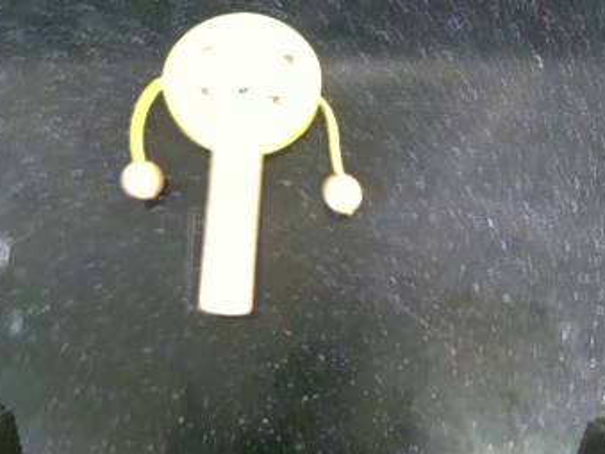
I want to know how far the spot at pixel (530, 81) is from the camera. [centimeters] about 20 cm
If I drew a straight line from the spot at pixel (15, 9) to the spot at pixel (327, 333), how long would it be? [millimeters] about 159 mm
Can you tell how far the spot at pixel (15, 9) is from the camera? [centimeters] about 21 cm
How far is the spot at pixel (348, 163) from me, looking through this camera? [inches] about 8 in
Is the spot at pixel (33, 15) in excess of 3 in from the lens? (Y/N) Y
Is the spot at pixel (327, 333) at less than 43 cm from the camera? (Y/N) Y
